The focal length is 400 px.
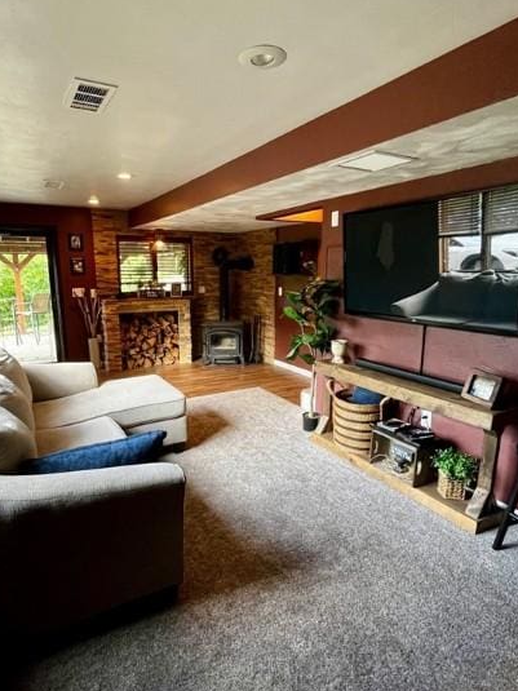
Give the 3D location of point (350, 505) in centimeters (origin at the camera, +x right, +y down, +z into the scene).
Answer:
(56, 101, 256)

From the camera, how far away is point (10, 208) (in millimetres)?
5069

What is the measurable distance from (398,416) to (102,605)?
2.43m

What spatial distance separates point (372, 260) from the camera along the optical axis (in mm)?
3117

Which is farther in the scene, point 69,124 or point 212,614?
point 69,124

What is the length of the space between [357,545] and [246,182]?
8.06ft

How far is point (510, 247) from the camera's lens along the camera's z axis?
7.50ft

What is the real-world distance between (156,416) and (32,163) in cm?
225

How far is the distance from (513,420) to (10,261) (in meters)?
8.75

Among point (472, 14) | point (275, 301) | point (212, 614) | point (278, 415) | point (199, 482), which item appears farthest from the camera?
point (275, 301)

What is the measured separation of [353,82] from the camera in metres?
1.84

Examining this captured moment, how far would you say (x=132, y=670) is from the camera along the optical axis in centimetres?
143

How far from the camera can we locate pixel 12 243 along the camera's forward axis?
7498 millimetres

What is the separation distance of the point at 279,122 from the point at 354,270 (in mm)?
1334

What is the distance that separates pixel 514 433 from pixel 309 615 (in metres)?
1.64

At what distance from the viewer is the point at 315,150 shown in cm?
229

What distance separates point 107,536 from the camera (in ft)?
4.78

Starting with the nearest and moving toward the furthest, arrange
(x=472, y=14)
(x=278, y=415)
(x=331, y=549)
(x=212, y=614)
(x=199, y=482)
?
1. (x=472, y=14)
2. (x=212, y=614)
3. (x=331, y=549)
4. (x=199, y=482)
5. (x=278, y=415)

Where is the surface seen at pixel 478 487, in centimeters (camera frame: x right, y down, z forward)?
(127, 84, 243)

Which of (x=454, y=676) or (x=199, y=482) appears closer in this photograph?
(x=454, y=676)

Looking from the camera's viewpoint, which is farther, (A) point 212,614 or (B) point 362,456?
(B) point 362,456

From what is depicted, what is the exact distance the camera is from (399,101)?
180 cm

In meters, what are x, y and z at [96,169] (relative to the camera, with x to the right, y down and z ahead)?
(-1.40, -1.50, 3.41)
